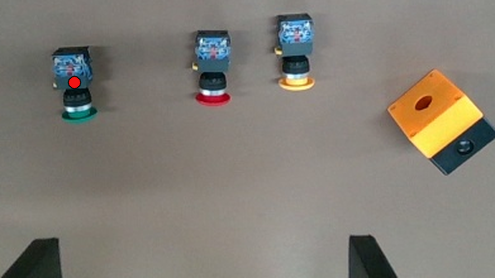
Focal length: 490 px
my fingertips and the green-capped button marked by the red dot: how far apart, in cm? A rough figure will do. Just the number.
38
